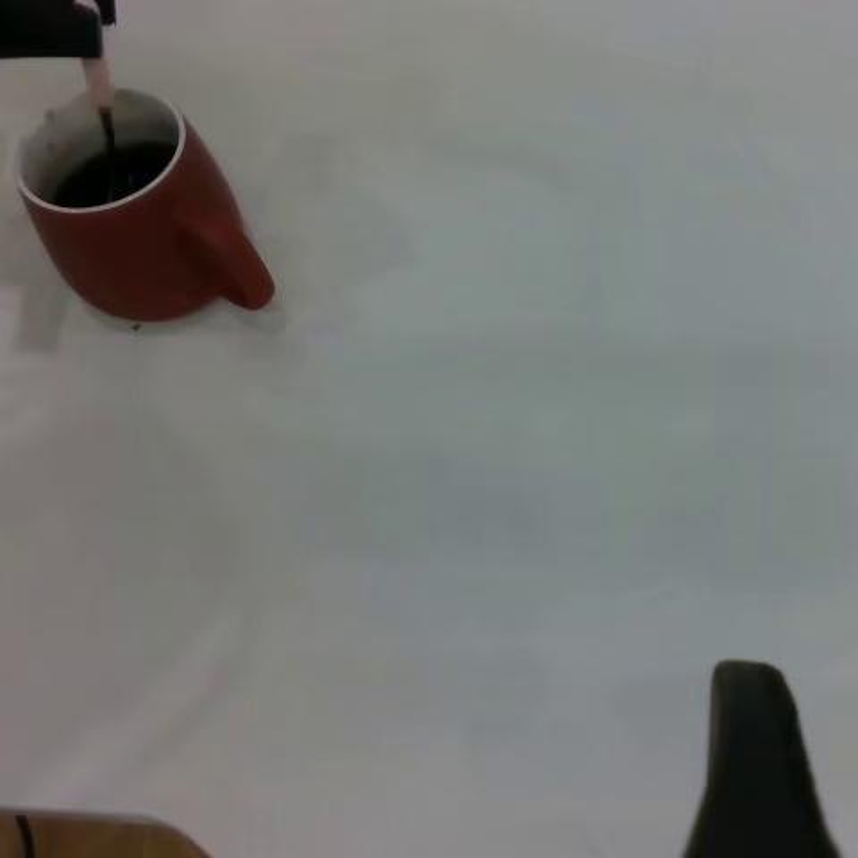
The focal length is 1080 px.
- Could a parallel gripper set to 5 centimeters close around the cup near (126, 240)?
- No.
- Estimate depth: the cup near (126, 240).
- 0.527 meters.
